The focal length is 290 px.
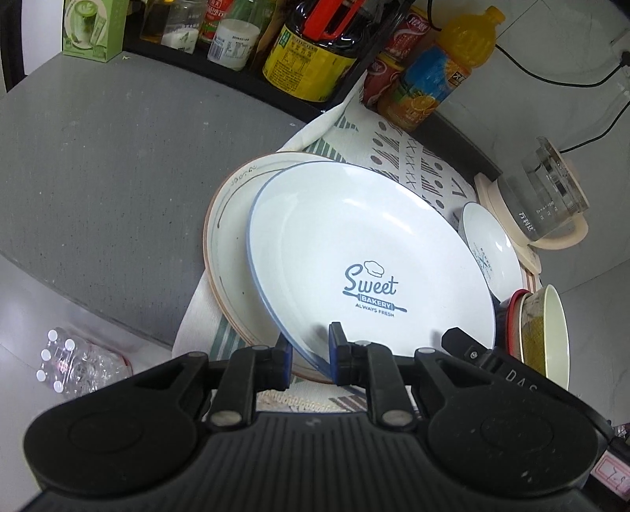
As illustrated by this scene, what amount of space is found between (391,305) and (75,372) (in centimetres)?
22.7

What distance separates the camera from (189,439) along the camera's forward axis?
0.049m

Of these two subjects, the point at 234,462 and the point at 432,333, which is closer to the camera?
the point at 234,462

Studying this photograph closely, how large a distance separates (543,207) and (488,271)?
15.8 cm

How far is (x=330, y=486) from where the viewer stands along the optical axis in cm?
4.0

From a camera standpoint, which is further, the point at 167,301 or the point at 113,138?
the point at 113,138

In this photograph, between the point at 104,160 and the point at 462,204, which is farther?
the point at 462,204

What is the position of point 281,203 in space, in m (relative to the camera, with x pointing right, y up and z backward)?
(-0.021, 0.041, -0.196)

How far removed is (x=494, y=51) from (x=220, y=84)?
1.467 ft

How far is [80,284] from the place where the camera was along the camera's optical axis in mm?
159

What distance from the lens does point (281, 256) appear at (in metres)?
0.184

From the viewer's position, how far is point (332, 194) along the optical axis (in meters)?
0.219

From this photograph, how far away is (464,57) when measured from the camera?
298 mm

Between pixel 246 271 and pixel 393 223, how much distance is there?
0.123 m

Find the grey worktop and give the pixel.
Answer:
(99,158)

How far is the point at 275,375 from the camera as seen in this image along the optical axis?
100 mm

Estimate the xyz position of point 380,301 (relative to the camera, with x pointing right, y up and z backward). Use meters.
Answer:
(0.048, -0.027, -0.200)

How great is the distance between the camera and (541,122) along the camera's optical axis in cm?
39.9
